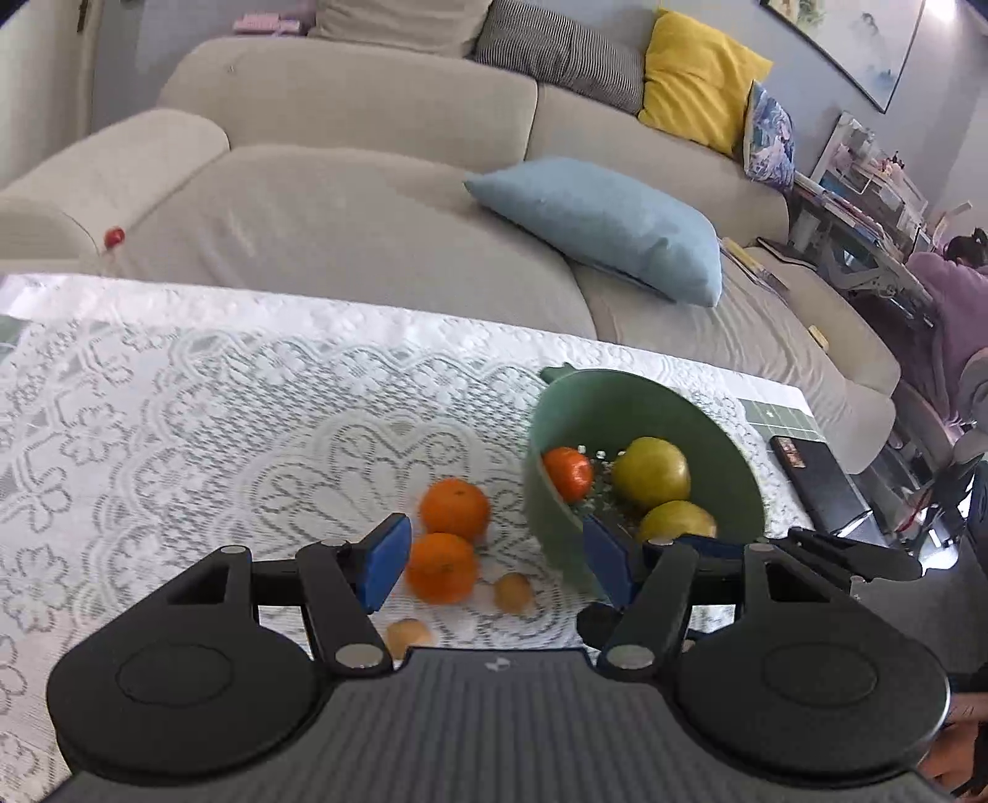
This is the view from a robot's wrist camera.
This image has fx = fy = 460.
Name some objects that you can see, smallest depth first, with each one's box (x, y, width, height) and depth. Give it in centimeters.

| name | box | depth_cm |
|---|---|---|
| small brown ball | [384, 618, 51, 42] | 23.5 |
| orange fruit | [405, 532, 74, 73] | 25.7 |
| small brown ball | [493, 573, 41, 42] | 27.5 |
| orange fruit | [419, 478, 71, 65] | 29.2 |
| yellow-green fruit | [637, 500, 80, 42] | 30.9 |
| orange fruit | [543, 447, 50, 56] | 34.1 |
| yellow-green fruit | [612, 437, 79, 73] | 34.7 |
| blue pillow | [465, 158, 257, 149] | 67.3 |
| beige sofa | [0, 39, 899, 434] | 73.6 |
| black striped pillow | [472, 0, 172, 114] | 92.4 |
| yellow pillow | [638, 11, 134, 145] | 98.5 |
| blue patterned pillow | [743, 82, 52, 111] | 107.9 |

